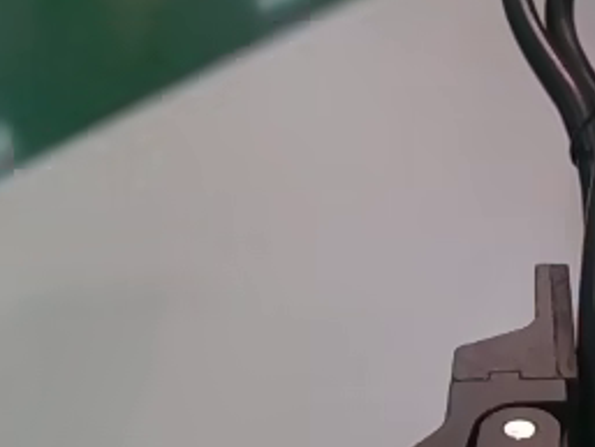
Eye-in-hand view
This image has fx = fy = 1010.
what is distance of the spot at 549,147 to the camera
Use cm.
30.7 centimetres
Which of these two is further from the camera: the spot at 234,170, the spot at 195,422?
the spot at 234,170
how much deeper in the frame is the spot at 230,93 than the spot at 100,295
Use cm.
5.3 centimetres
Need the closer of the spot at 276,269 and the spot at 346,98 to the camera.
the spot at 276,269
